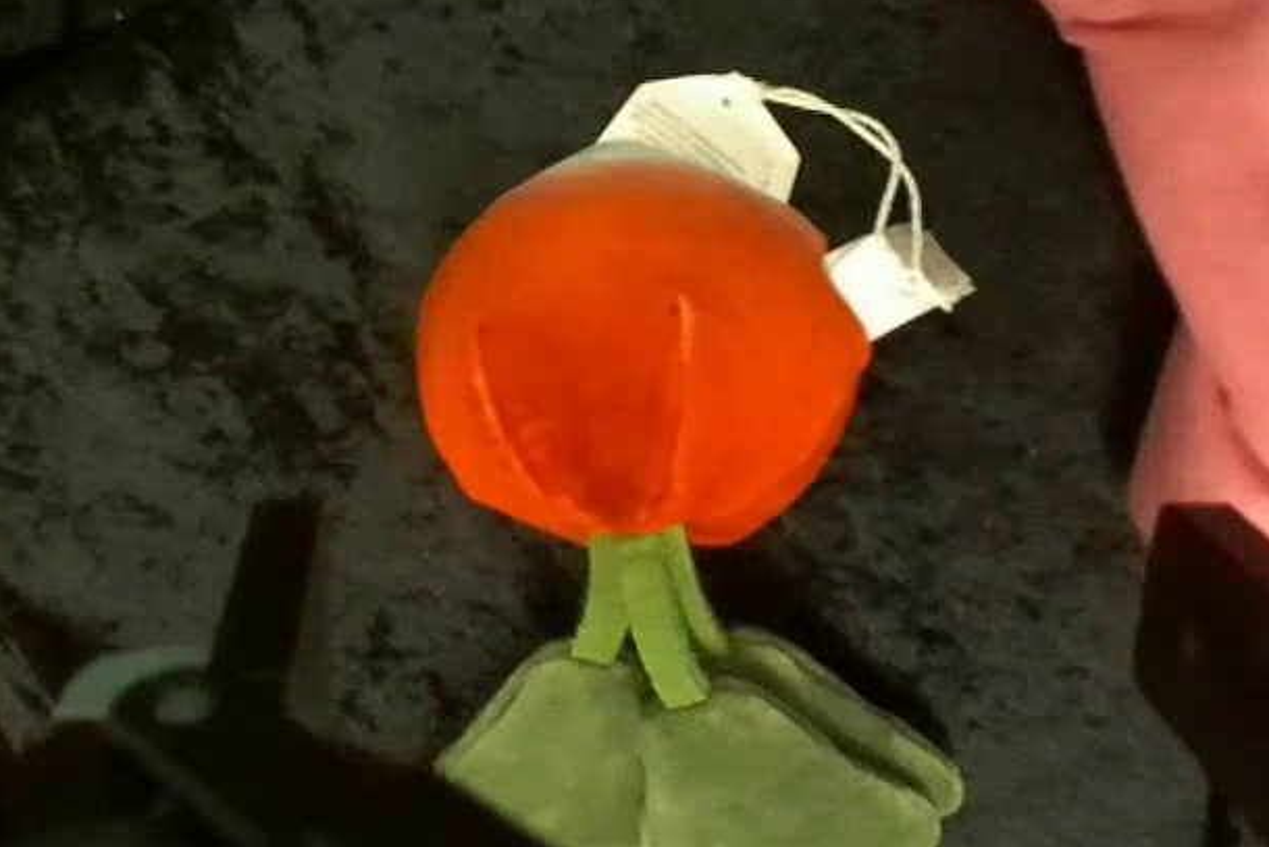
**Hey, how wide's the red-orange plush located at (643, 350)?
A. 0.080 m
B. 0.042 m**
A.

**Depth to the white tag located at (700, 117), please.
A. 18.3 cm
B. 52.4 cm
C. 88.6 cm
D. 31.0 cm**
D.

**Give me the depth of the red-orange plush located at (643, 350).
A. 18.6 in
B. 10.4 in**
B.

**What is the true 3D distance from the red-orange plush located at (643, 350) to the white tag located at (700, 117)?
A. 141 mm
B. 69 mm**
B.

